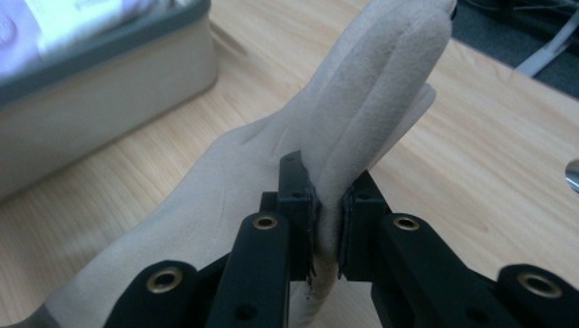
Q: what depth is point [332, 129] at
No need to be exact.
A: Around 8 centimeters
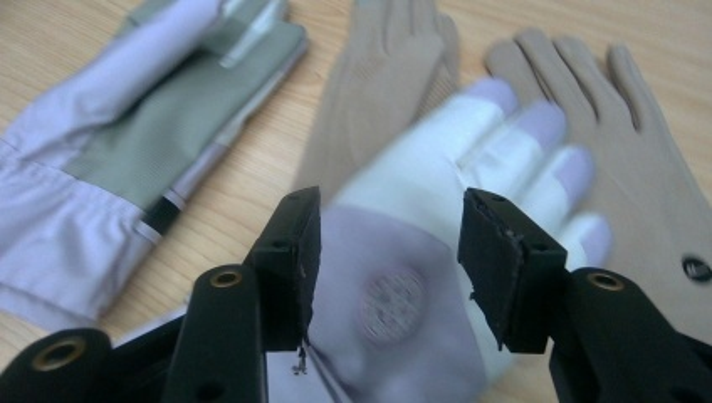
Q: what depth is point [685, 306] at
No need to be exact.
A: Around 17 centimeters
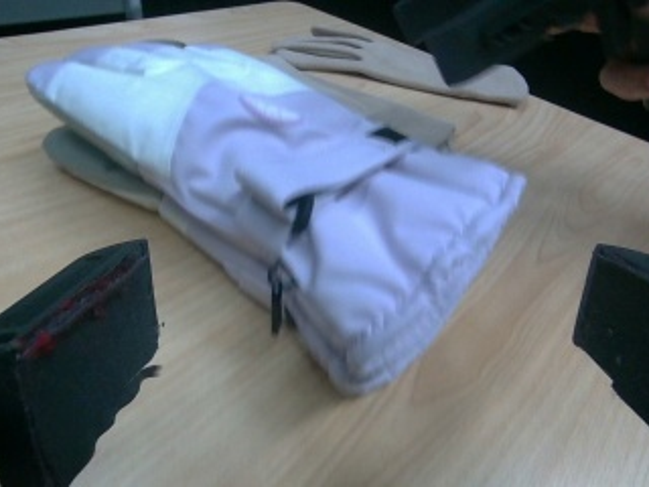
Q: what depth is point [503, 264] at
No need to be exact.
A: Around 25 centimeters
